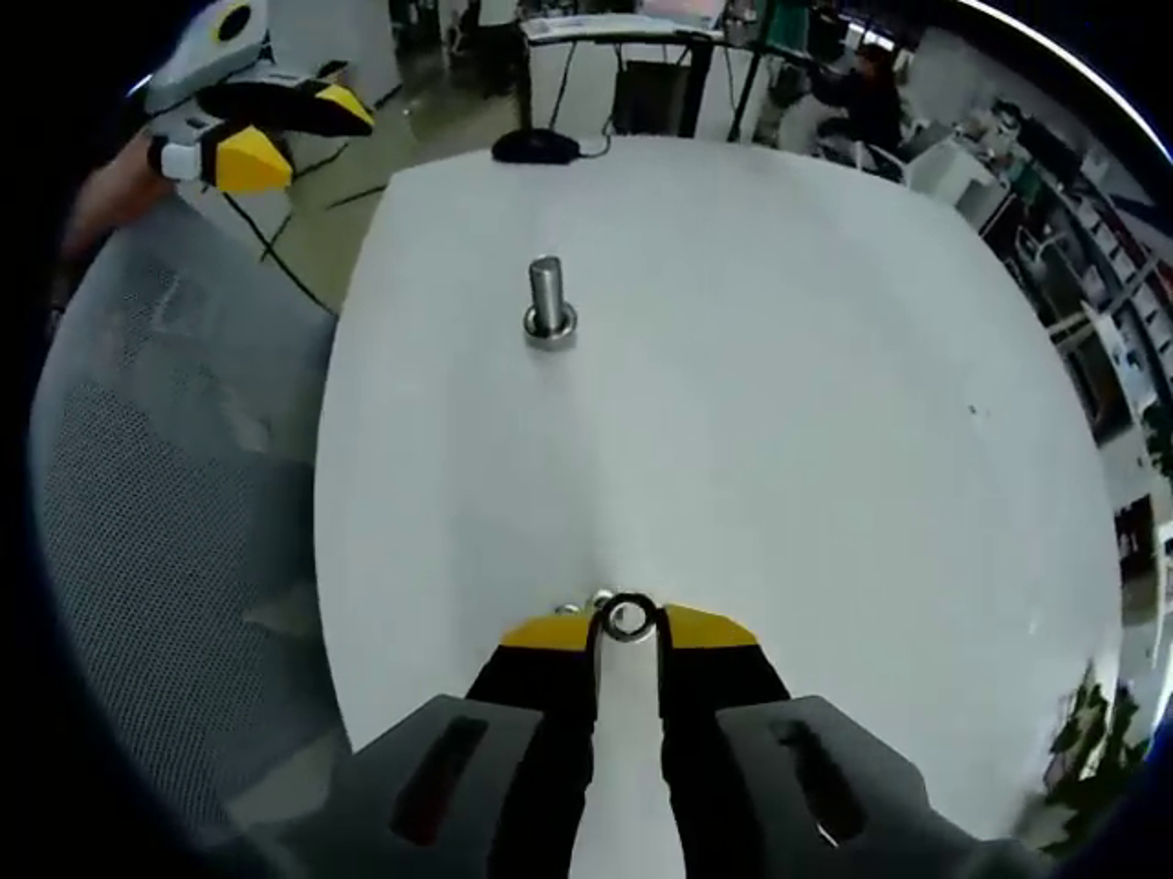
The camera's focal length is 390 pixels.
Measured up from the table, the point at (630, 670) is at 0.0 cm.
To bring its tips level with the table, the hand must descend 7.8 cm.
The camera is 21.6 cm above the table.
